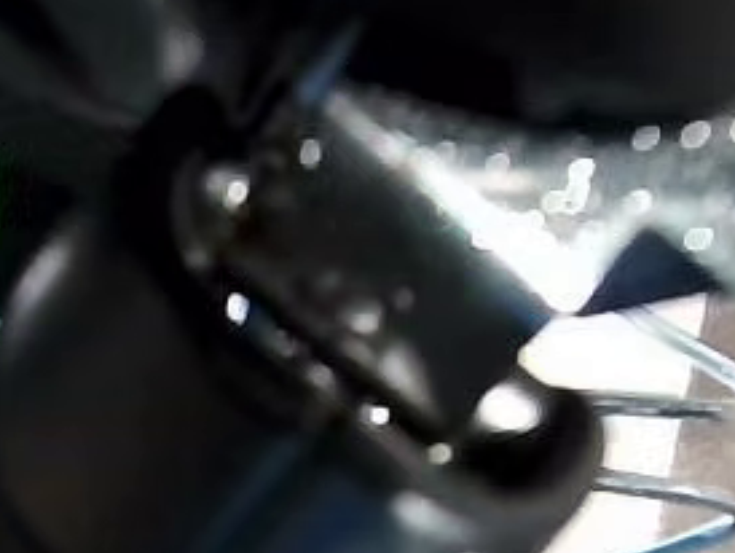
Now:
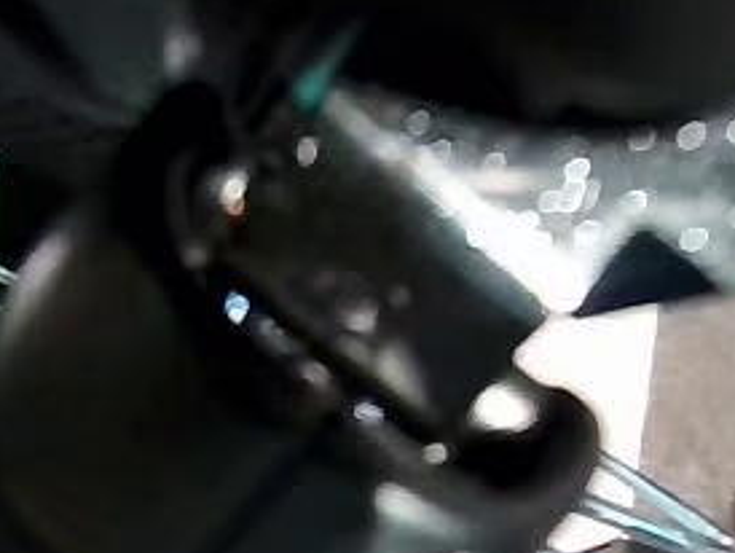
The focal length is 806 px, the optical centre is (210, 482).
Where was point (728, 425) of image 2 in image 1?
out of view
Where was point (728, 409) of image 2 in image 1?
out of view
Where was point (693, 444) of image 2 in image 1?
out of view
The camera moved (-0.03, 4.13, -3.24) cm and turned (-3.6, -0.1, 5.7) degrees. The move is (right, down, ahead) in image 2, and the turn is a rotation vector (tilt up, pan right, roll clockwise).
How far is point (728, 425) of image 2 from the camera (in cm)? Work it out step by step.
In image 1: out of view, so can't triangulate
Depth ≈ 88.4 cm
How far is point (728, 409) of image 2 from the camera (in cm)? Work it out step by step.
In image 1: out of view, so can't triangulate
Depth ≈ 88.1 cm
